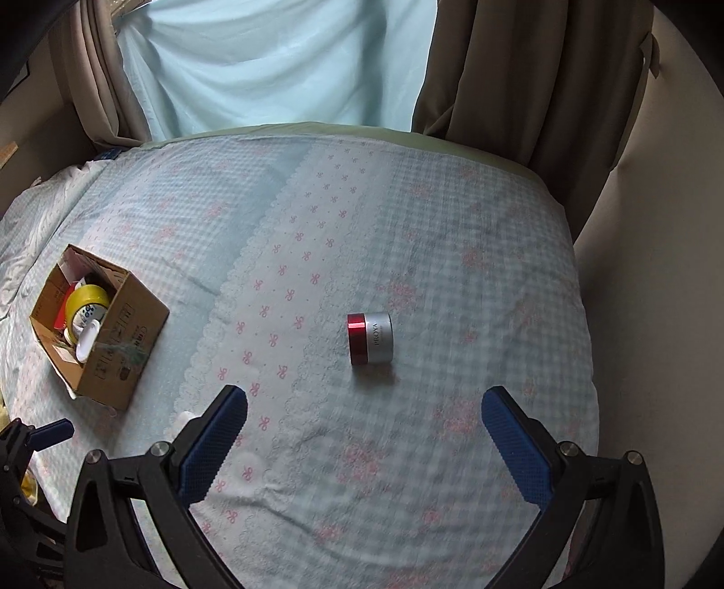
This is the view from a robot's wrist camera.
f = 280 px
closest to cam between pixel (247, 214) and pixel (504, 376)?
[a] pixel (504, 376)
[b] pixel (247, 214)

[a]

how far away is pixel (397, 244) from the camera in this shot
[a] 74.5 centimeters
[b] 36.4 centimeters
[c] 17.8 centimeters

[b]

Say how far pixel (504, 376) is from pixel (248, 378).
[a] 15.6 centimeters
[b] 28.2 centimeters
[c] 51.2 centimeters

[b]

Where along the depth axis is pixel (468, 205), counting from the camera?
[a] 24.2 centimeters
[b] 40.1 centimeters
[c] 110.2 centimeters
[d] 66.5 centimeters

[b]

